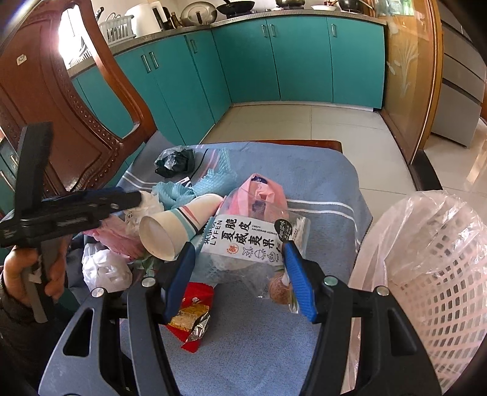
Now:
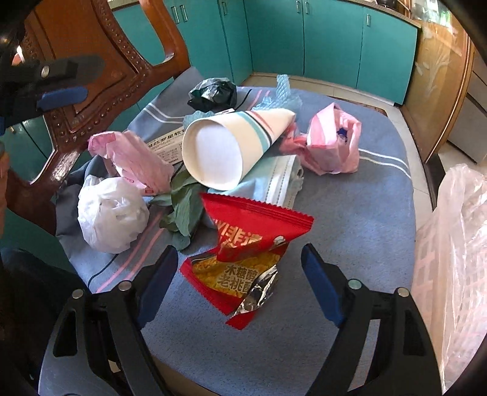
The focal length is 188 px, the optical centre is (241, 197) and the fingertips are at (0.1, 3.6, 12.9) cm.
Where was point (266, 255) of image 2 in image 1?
[199, 306]
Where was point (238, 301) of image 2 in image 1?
[187, 334]
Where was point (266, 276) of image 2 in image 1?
[203, 318]
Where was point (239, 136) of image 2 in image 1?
[169, 230]
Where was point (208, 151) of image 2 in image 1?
[155, 237]
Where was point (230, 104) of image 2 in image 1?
[187, 170]
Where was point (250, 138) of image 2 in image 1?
[178, 230]
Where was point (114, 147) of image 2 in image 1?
[100, 235]
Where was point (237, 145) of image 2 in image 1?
[168, 237]
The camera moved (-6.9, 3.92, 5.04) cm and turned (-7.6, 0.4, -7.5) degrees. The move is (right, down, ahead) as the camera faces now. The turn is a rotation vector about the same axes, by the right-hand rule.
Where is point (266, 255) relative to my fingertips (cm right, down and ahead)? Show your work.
In image 1: (199, 306)
Lens distortion: too large to triangulate
Depth ~ 11.8 cm
Right of the camera ~ 1.6 cm
Down from the camera ~ 3.8 cm
Offset = (right, down, depth) - fingertips = (1.6, 3.8, 11.8) - (0.1, 3.6, 12.9) = (1.5, 0.2, -1.1) cm
Would the fingertips close on that exact spot? yes
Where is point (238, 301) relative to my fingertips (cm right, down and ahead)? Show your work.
In image 1: (187, 334)
Lens distortion: too large to triangulate
Depth ~ 11.4 cm
Right of the camera ~ -0.2 cm
Down from the camera ~ 7.1 cm
Offset = (right, down, depth) - fingertips = (-0.2, 7.1, 11.4) - (0.1, 3.6, 12.9) = (-0.3, 3.5, -1.5) cm
Would the fingertips close on that exact spot? no
